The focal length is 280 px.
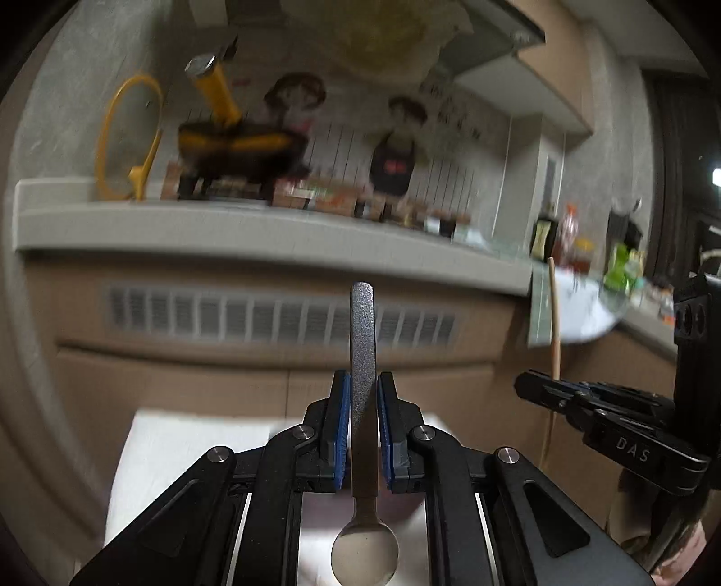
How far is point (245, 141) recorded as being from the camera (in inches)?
15.61

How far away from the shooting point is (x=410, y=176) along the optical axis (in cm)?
92.3

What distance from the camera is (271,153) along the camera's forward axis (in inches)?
17.60

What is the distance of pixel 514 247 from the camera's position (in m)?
1.014

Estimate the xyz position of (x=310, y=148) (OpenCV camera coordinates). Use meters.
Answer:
(-0.166, -0.508, 0.786)

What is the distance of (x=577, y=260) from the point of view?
82.1cm

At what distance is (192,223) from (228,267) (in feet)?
0.252

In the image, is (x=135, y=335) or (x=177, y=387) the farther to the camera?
(x=177, y=387)

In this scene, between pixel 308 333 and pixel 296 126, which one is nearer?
pixel 308 333

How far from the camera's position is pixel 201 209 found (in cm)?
26.3

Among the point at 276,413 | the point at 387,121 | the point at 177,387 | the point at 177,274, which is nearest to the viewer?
the point at 177,274

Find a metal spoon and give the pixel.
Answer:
(363, 360)

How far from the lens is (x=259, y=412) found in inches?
16.28

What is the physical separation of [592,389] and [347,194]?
2.909ft

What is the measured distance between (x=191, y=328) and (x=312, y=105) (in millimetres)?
797

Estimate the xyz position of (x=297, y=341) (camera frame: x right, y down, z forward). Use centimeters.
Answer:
(-9.2, 5.2, 38.8)

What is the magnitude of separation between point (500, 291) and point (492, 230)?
0.773 meters

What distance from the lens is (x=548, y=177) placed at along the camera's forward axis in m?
0.887
